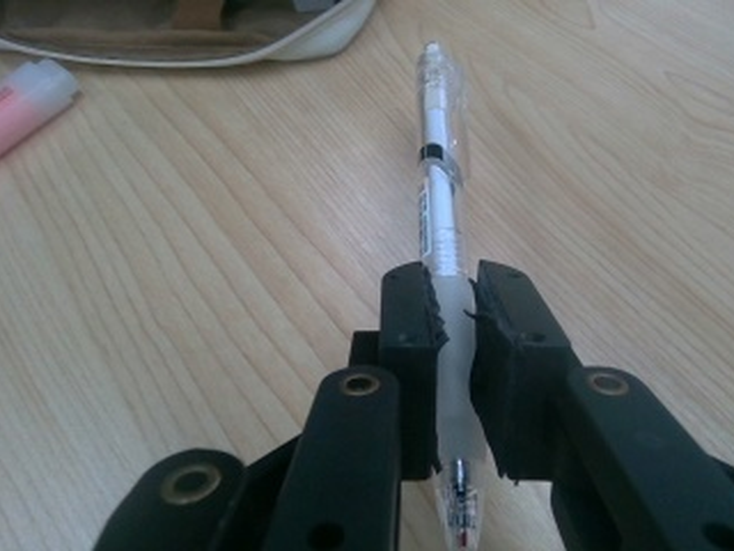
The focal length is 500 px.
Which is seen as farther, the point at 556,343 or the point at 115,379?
the point at 115,379

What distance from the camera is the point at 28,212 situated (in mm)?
205

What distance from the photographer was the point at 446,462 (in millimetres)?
84

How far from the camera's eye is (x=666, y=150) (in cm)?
16.9

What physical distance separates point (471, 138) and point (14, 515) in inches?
7.37

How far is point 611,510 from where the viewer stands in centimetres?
5.2

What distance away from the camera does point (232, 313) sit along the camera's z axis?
16.8 cm

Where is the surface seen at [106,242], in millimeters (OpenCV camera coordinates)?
(-96, -12, 192)

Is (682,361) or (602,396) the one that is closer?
(602,396)

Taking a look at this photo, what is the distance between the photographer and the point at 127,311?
0.576 feet

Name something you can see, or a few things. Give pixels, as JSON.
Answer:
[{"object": "clear pen", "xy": [441, 216]}]

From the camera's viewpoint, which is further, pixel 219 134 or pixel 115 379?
pixel 219 134

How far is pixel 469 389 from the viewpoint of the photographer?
0.088 m

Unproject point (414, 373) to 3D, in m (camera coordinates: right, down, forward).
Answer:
(0.007, 0.015, 0.074)

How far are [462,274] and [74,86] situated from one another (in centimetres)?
21.6

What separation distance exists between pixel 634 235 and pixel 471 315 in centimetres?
9.8

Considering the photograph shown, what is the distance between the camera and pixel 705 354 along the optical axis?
13.5cm

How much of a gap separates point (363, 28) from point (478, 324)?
0.185m
